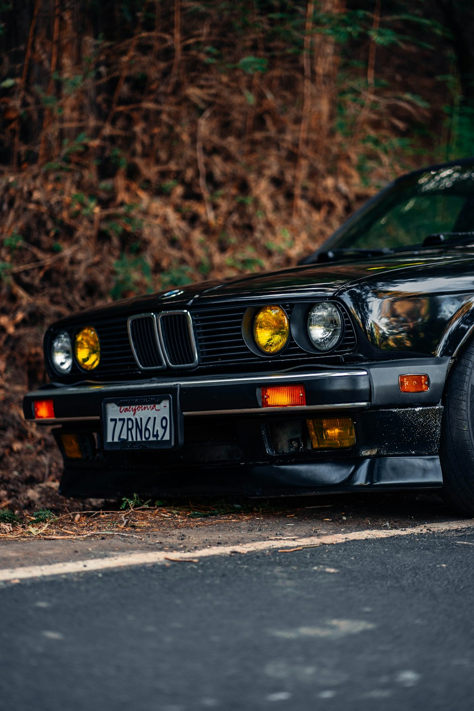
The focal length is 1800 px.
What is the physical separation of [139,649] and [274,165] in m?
13.6

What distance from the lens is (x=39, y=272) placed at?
1306cm

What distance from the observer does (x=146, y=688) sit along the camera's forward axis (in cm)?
362

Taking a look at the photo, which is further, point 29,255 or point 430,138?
point 430,138

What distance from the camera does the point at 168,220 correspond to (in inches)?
597

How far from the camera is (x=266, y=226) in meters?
17.0

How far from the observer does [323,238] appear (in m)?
18.0

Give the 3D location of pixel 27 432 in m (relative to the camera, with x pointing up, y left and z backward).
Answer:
(-0.49, 1.34, -11.59)

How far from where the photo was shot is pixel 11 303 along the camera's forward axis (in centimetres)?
1272

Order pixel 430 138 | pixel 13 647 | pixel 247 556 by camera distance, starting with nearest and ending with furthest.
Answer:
1. pixel 13 647
2. pixel 247 556
3. pixel 430 138

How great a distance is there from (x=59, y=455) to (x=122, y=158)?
13.8 feet

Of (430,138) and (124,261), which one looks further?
(430,138)

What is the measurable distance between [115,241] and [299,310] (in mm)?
7301

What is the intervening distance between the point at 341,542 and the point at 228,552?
1.79 feet

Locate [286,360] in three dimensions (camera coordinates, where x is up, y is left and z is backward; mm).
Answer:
(-18, -195, -7156)

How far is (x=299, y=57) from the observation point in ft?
58.9

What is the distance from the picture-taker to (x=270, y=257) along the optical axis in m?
16.8

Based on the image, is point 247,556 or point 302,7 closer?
point 247,556

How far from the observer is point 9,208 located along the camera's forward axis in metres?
13.0

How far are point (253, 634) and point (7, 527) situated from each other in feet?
10.2

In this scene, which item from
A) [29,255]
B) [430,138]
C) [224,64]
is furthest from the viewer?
[430,138]

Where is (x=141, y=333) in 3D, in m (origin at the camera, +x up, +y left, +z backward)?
(0.10, 0.42, -7.99)

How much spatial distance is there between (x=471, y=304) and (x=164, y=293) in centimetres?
163
